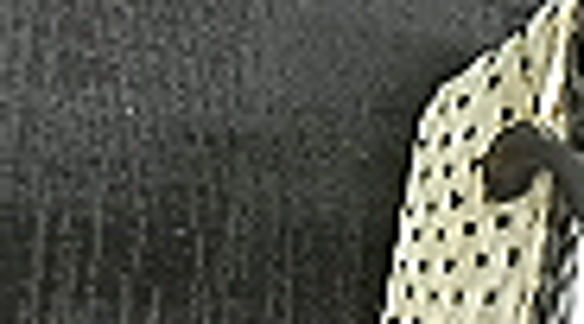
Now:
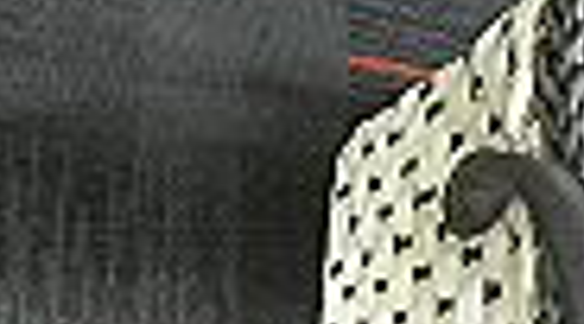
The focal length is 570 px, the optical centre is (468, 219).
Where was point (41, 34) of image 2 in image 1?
[117, 51]
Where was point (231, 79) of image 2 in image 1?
[356, 104]
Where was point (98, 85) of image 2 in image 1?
[186, 116]
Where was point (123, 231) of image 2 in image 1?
[211, 315]
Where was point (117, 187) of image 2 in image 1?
[205, 254]
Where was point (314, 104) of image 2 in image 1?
hidden
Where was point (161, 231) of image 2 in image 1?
[260, 314]
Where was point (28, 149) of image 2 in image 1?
[93, 204]
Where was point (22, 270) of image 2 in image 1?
out of view
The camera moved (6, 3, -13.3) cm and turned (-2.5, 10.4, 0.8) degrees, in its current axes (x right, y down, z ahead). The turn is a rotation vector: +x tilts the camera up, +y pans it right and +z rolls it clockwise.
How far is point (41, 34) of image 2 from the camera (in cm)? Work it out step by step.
Match in image 1: (117, 51)
Lens distortion: small
With the camera's turn undone = (117, 51) rotated by (2.5, -10.4, -0.8) degrees = (-56, 3)
Disparity in x = -56 − 41 = -97 px
Pixels from centre = -56 − 468 = -524 px
Depth = (focal length × move right − pixels from centre × move ahead) ÷ disparity = (570 × 6 − (-524) × (-13.3)) ÷ (-97) = (3420 − 6969.2) ÷ (-97) = -3549.2 ÷ (-97) = 36.6 cm
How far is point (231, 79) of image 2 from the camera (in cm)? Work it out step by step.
Match in image 1: (356, 104)
Lens distortion: small
With the camera's turn undone = (356, 104) rotated by (2.5, -10.4, -0.8) degrees = (240, 73)
Disparity in x = 240 − 231 = 9 px, too small to triangulate
Depth by eye ≈ 44.1 cm
